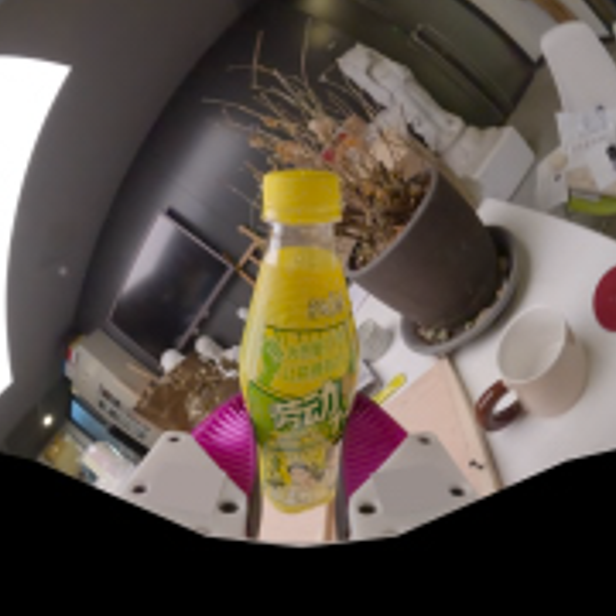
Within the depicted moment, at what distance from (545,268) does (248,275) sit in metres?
2.52

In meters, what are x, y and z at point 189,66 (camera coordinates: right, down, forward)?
(-1.102, -2.201, 1.920)

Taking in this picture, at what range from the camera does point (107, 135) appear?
1.75 m

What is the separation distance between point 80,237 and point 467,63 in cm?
438.3

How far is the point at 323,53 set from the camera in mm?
1890

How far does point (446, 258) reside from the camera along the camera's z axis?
366 mm

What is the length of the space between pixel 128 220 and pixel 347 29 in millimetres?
2929

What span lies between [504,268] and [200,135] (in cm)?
266.2

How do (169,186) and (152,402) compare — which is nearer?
(152,402)

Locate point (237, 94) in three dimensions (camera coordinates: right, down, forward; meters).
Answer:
(-0.610, -1.841, 2.062)

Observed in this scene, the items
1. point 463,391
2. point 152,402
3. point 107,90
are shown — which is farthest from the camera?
point 107,90

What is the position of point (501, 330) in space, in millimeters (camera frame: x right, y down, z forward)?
(281, 40, 370)

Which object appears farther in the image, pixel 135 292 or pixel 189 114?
pixel 135 292

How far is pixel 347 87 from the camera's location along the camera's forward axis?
2012 mm

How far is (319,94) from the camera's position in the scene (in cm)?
205.8

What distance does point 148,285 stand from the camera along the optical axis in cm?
273.1

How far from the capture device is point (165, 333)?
2934mm

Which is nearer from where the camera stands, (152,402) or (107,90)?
(152,402)

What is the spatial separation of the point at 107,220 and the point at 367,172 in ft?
10.51

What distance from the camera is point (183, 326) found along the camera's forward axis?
2879mm

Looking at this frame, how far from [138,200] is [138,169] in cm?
31.5

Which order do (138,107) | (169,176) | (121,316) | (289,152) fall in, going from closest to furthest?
(289,152) < (138,107) < (169,176) < (121,316)

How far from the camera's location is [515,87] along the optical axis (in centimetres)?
189.0
